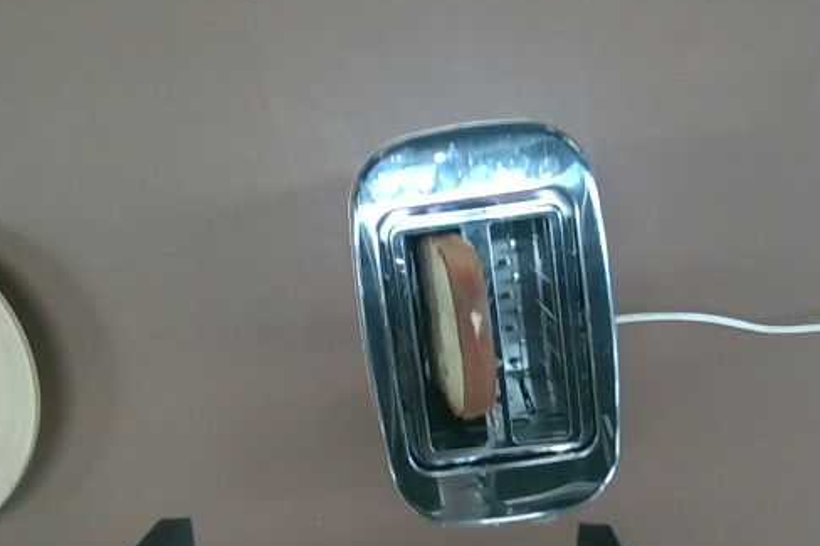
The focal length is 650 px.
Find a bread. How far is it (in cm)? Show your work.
Pixel: (456, 289)
Opposite edges: (449, 234), (470, 419)
Size in the image = sqrt((470 - 449)^2 + (419 - 234)^2) = 186 px
Physical size ≈ 10.7 cm
Depth = focal length * physical size / size in the image = 650 * 10.7 / 186 = 37.4 cm
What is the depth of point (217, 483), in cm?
60.8
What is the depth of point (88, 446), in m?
0.607
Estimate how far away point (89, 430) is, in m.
0.605
